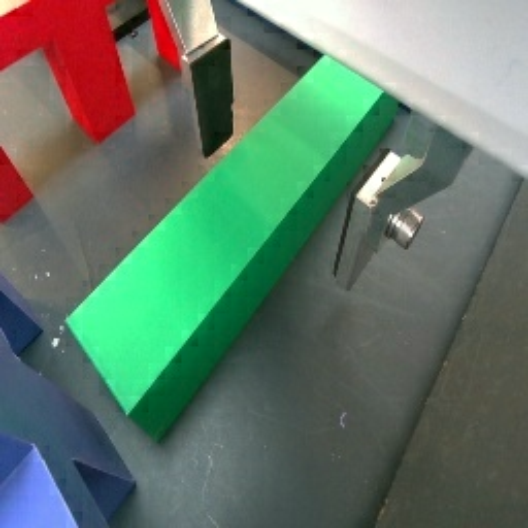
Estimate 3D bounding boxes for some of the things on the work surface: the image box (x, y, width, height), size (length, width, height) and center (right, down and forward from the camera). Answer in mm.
1. green rectangular block: [68, 58, 328, 381], [178, 40, 37], [2, -21, 157] mm

